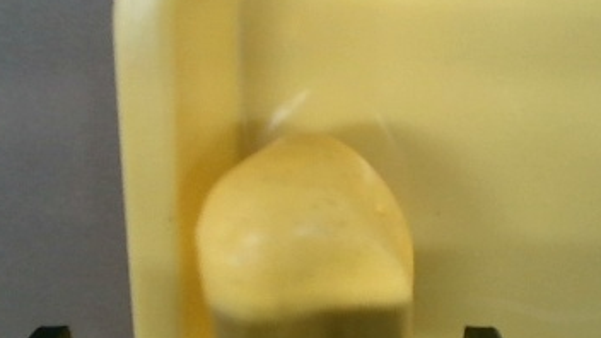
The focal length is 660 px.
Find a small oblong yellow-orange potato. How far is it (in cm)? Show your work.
Location: (303, 239)
Edges: (215, 330), (410, 304)
Apparent size = √((410 − 215)² + (330 − 304)²) = 197 px
Actual size ≈ 5.2 cm
Distance from the camera = focal length × actual size / apparent size = 660 × 5.2 / 197 = 17.4 cm
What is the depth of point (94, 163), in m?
0.21
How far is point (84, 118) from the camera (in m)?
0.21
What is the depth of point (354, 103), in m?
0.20
